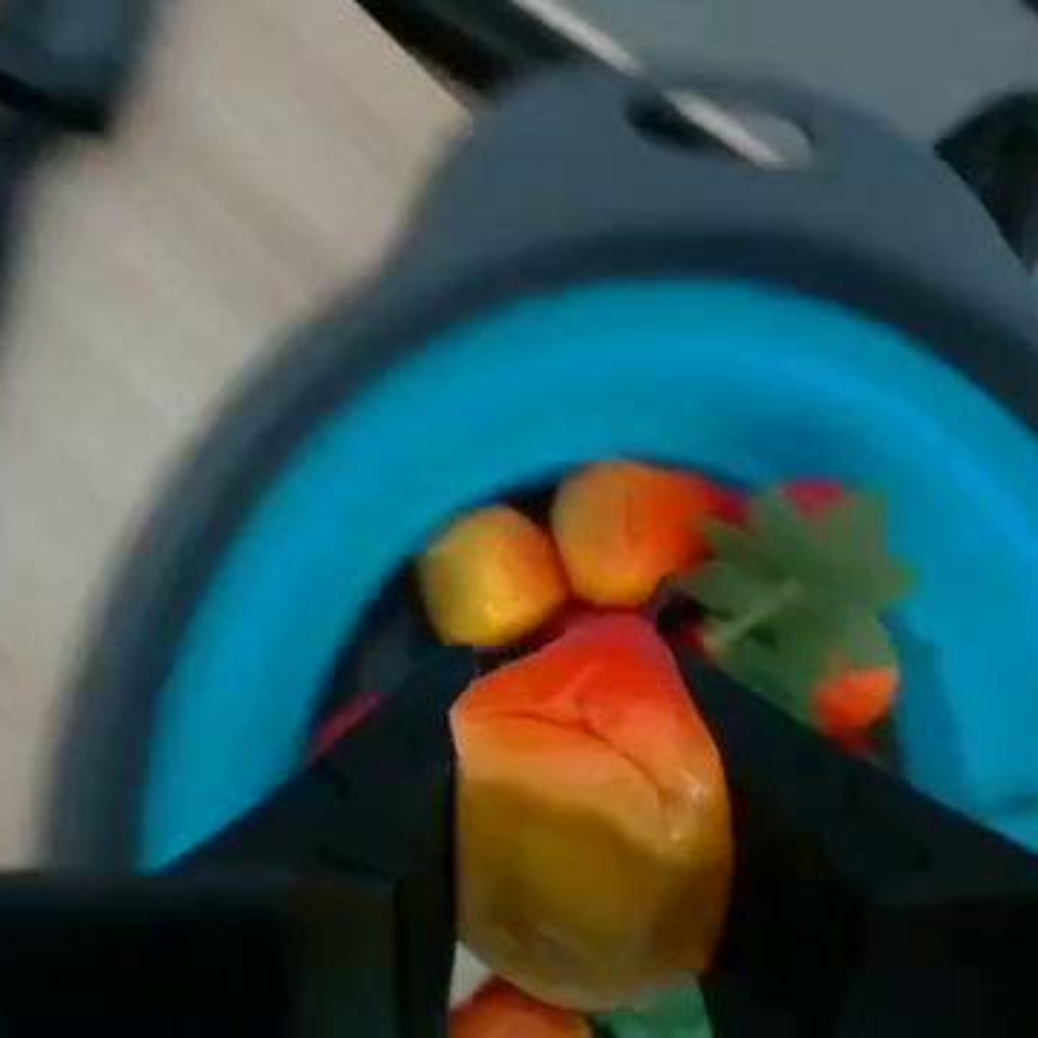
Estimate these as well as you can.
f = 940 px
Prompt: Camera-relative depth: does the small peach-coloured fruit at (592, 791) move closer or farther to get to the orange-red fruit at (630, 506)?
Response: Farther.

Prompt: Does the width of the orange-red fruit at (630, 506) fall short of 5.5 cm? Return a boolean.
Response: True

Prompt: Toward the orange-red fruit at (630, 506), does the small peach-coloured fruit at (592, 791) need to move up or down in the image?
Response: Up.

